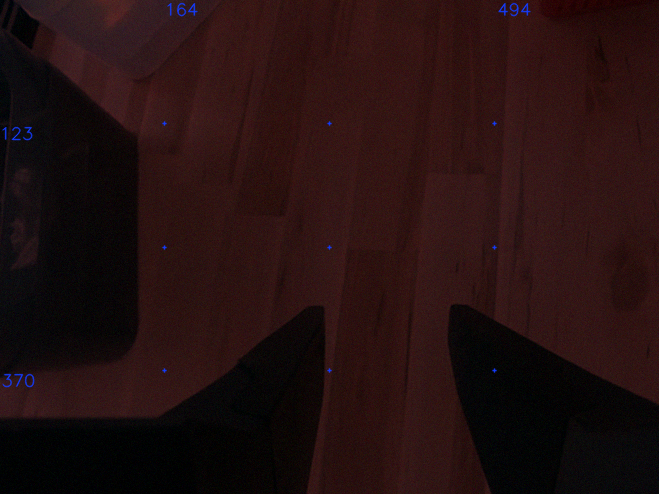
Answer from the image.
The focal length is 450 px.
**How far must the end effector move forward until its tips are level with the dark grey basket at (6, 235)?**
Still 109 mm.

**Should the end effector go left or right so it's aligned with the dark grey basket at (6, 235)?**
Going by the photo, left.

